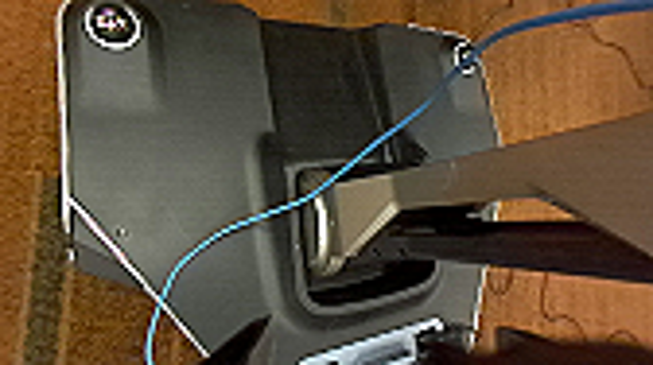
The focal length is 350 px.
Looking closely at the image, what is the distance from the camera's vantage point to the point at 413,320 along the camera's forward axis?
48.8 cm

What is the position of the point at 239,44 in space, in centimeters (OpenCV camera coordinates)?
(-11.2, -17.7, 45.1)

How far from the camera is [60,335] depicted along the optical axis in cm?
59.3

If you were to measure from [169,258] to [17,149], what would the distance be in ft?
1.317

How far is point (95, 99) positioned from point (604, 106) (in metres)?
1.565

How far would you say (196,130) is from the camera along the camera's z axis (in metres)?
0.414

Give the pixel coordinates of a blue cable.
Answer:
[320,188]

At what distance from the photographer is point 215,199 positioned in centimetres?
41.2

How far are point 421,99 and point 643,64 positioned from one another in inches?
57.01

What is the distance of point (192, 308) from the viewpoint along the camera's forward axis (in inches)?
15.23

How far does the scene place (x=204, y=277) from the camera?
0.394 metres

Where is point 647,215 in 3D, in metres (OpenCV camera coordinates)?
(0.133, 0.014, 0.145)

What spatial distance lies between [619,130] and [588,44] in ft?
4.782

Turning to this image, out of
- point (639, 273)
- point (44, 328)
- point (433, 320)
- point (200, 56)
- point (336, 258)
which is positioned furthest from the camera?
point (44, 328)

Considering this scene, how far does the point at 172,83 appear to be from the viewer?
1.351 ft

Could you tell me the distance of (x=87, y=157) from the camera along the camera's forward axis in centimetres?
36.8

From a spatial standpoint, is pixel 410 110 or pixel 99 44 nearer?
pixel 99 44

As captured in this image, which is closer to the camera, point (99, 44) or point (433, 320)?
point (99, 44)
